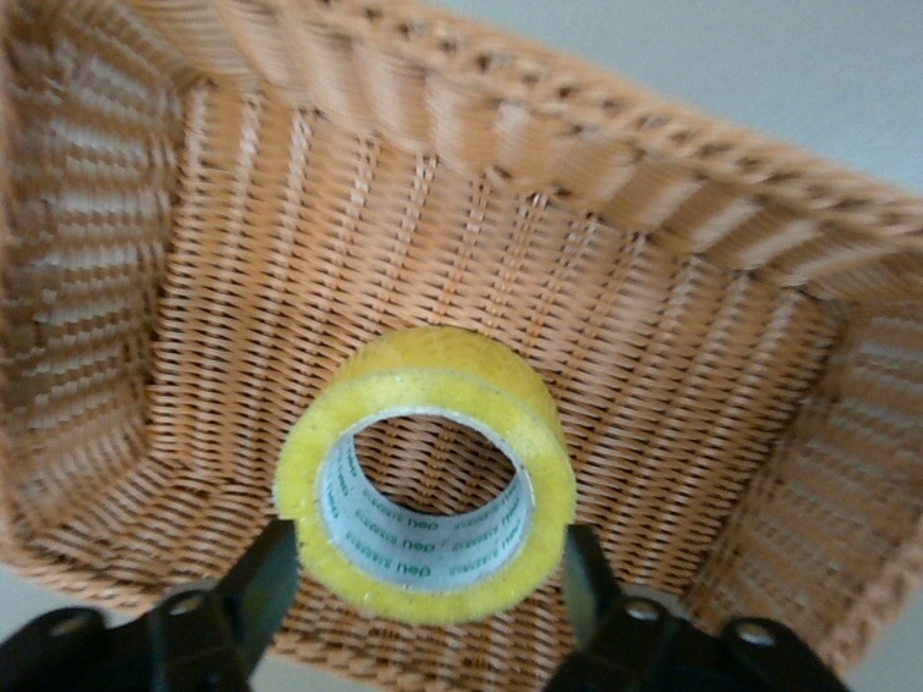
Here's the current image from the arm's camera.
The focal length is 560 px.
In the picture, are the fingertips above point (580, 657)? Yes.
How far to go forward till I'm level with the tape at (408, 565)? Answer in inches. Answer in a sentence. Along the tool axis, the tape at (408, 565) sits beyond the tool tip by 2.2 inches.
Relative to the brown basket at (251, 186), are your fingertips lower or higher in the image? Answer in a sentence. In the image, the fingertips appear lower than the brown basket at (251, 186).
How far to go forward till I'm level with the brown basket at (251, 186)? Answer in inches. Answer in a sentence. Along the tool axis, the brown basket at (251, 186) sits beyond the tool tip by 2.7 inches.
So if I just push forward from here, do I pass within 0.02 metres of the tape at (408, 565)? no
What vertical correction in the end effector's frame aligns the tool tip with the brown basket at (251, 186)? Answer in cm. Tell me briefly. Move the gripper 12.3 centimetres up.
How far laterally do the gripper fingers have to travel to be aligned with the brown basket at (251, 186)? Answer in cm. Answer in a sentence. The side-to-side move that centers the gripper on the brown basket at (251, 186) is 7.6 centimetres to the left.
